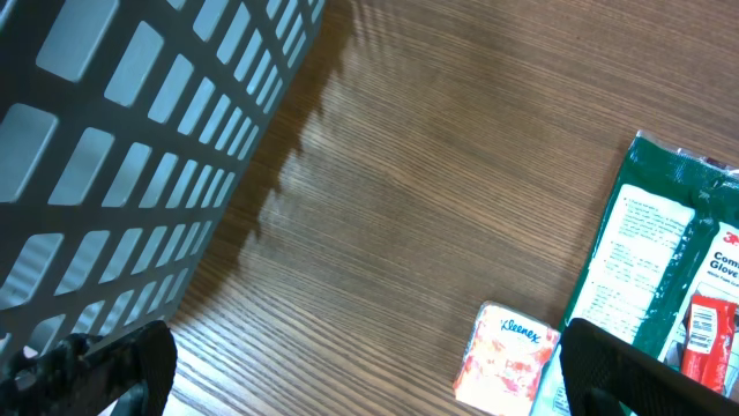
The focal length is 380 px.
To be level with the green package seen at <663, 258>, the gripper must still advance 16 cm.
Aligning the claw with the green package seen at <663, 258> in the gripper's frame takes 22 cm right and 8 cm down.
